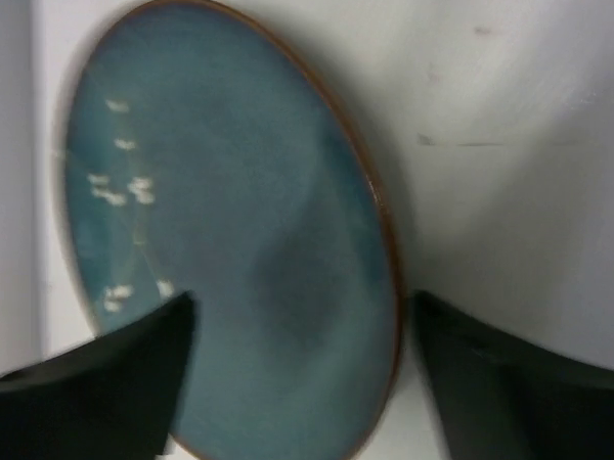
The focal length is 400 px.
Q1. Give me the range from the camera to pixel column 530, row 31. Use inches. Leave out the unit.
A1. 4

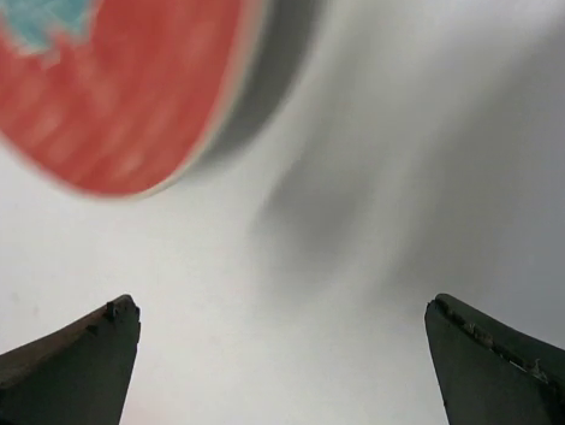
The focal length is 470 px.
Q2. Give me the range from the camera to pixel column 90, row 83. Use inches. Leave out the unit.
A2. 8

